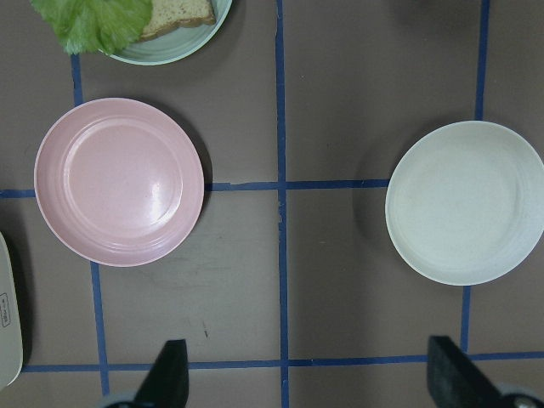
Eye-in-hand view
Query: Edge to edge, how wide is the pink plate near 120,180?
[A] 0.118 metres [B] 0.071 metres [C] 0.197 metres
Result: [C]
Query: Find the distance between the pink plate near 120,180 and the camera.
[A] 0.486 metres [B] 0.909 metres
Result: [A]
